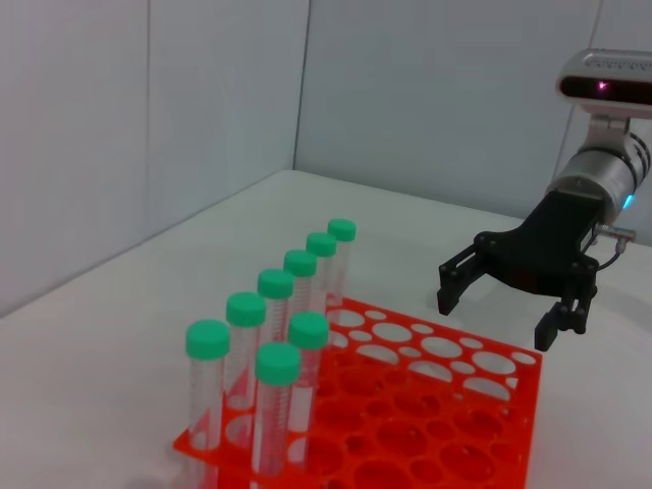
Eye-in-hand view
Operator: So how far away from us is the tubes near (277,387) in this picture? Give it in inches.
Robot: 11.2 in.
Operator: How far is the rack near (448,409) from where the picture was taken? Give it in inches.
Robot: 15.4 in.
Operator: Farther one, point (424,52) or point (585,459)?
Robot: Point (424,52).
